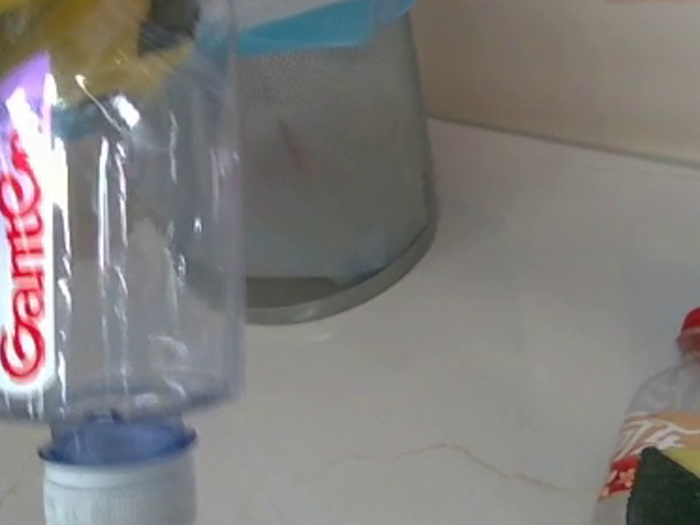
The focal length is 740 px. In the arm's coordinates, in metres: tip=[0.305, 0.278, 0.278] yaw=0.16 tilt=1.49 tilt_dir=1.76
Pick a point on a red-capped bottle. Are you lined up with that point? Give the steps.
Red-capped bottle: pixel (685, 414)
Going straight down, the gripper lands: below the picture
Offset right in the picture ~ 0.121 m
Offset up in the picture ~ 0.161 m
Picture right, in the arm's axes = (cos(yaw), sin(yaw)) = (cos(0.16), sin(0.16)) = (0.987, 0.159)
Picture up, in the arm's axes = (-sin(yaw), cos(yaw)) = (-0.159, 0.987)
Move = offset right * picture right + offset up * picture up = 0.121 * (0.987, 0.159) + 0.161 * (-0.159, 0.987) = (0.094, 0.178) m
Goal = tip + move = (0.305, 0.278) + (0.094, 0.178) = (0.399, 0.456) m
Distance to move = sqrt(0.094**2 + 0.178**2) = 0.201 m
Lined up (within 0.02 m)? 0.201 >= 0.02, so no
